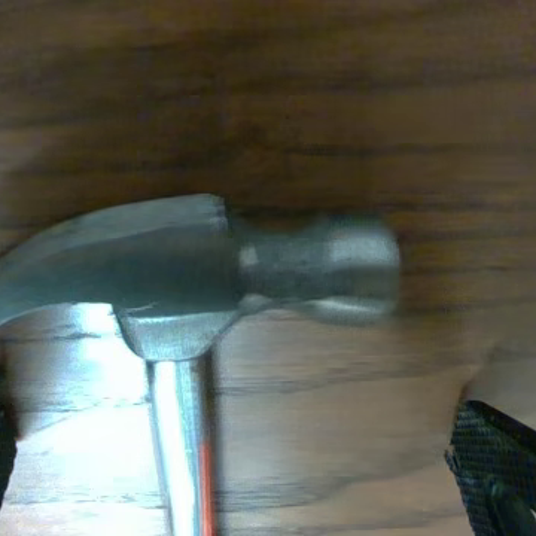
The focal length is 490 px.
Aim at the hammer image vertical direction: Up.
the hammer offset left or right: Left: 9 mm.
